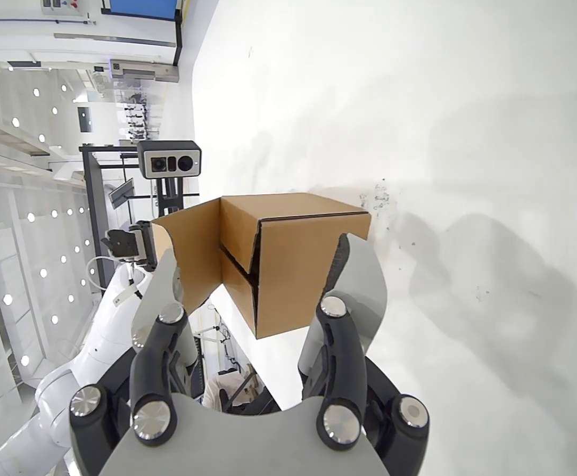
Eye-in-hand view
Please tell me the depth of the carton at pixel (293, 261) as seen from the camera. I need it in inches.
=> About 5.4 inches.
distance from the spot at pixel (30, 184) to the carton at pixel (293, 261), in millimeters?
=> It comes to 5979 millimeters.
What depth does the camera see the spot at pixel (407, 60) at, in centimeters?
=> 13.6 centimeters from the camera.
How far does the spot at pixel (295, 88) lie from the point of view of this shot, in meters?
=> It's roughly 0.231 meters from the lens.
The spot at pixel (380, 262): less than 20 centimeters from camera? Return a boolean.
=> true
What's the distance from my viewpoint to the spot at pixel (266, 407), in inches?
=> Depth: 36.5 inches.
